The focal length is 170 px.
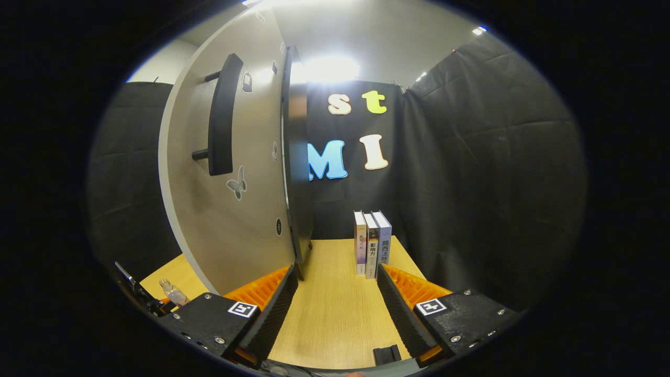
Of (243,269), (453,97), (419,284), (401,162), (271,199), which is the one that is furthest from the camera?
(401,162)

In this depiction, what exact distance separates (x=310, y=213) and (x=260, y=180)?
0.435 m

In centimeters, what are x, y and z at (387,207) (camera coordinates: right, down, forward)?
(32.5, 10.6, 102.8)

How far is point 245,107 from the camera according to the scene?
0.669 ft

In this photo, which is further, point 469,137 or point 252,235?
point 469,137

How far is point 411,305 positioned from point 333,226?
0.977 metres

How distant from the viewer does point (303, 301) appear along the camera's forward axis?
0.390 meters

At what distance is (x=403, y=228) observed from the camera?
1.005 m

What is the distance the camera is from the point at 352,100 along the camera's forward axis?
1101mm

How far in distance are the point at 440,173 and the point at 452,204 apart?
206 mm

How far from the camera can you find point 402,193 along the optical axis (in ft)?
3.297

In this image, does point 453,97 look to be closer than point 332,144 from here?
Yes

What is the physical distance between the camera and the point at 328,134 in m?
1.066

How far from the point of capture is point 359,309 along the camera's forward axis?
35.0cm

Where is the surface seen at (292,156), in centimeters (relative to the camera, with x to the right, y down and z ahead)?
(-11.8, -11.1, 43.5)

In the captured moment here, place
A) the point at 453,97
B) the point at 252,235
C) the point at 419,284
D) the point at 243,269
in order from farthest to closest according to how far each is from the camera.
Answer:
the point at 453,97 > the point at 252,235 > the point at 243,269 > the point at 419,284

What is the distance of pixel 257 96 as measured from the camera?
238 mm

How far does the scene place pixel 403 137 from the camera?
1034 millimetres

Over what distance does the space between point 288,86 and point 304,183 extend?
38.3cm

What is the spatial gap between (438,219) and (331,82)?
137.8 cm

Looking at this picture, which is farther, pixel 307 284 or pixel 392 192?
pixel 392 192

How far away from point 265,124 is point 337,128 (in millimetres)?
869

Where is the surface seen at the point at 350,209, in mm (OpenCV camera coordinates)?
(91, 122, 1040)
